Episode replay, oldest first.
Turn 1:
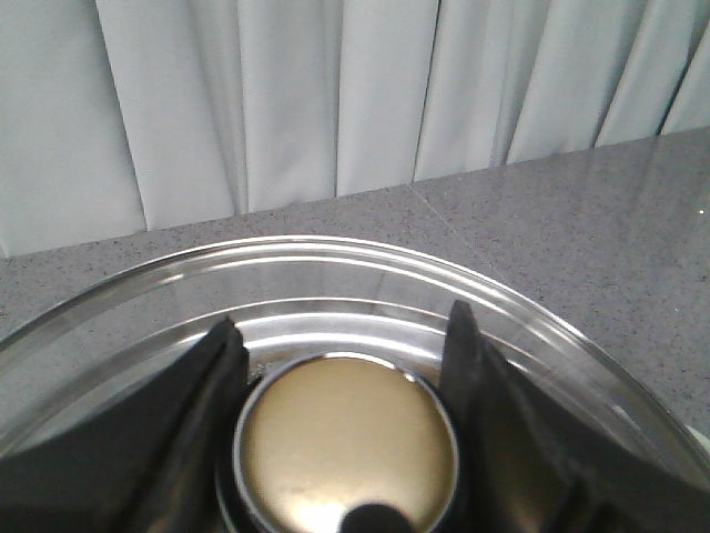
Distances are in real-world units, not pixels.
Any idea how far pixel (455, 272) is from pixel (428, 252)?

Roughly 32.0 centimeters.

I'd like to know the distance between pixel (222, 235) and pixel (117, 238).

Roughly 9.2 centimeters.

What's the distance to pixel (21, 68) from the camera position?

Roughly 38.5 centimeters.

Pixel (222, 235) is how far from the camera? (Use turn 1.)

Roughly 50.3 centimeters.

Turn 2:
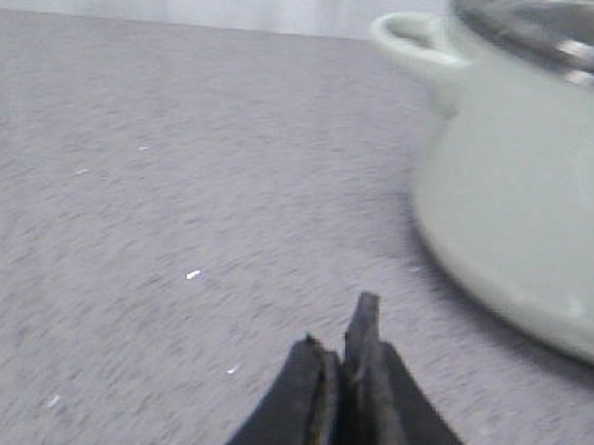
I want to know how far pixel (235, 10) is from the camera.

Roughly 73.9 centimeters.

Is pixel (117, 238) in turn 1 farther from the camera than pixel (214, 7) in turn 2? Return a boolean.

False

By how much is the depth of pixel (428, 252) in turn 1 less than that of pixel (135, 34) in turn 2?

20.7 centimeters.

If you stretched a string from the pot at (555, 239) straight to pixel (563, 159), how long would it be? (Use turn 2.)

Roughly 3.4 centimeters.

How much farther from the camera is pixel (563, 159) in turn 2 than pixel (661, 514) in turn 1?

23.2 centimeters.

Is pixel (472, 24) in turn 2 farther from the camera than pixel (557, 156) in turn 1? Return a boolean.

False

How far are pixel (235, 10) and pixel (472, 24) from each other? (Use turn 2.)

Roughly 44.6 centimeters.

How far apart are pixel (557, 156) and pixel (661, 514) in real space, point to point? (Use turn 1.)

Roughly 66.7 centimeters.

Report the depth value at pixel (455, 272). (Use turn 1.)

Roughly 18.4 centimeters.

